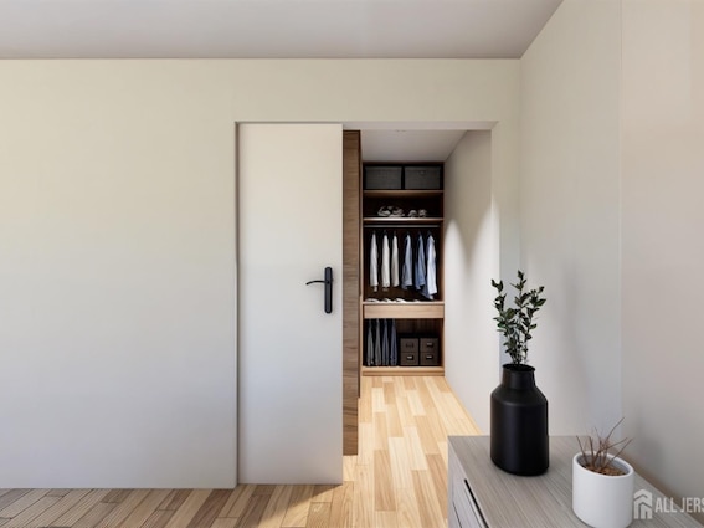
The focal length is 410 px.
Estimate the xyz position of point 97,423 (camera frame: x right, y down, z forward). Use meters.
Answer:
(-1.43, 0.89, 2.35)

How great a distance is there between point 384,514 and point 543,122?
82.3 inches

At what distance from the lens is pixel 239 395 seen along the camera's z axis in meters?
2.36

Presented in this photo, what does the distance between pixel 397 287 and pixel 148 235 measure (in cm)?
300

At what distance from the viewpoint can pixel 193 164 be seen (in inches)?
91.6

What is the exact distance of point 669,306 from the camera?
1094 millimetres

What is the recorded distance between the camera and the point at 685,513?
0.98 meters

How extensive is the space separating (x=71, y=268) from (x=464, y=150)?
2.96 m

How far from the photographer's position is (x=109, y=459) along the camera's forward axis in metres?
2.35

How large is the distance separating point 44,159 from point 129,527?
6.56 ft

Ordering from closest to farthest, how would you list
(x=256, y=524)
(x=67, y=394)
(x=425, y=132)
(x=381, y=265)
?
(x=256, y=524)
(x=67, y=394)
(x=425, y=132)
(x=381, y=265)

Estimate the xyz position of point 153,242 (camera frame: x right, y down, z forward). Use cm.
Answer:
(-111, -12, 233)

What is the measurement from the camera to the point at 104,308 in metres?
2.34

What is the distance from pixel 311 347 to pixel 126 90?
179cm

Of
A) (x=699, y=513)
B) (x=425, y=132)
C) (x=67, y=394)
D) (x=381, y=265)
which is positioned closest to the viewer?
(x=699, y=513)

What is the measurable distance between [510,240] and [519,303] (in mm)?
944

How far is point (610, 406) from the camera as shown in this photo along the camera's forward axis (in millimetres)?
1371

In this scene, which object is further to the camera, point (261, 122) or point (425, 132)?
point (425, 132)

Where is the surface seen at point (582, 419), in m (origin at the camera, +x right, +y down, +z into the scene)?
(0.91, 0.61, 1.56)

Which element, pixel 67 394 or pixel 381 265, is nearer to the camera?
pixel 67 394

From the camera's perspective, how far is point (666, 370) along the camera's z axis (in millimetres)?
1113

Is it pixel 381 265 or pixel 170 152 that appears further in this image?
pixel 381 265

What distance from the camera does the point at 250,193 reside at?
7.76 ft
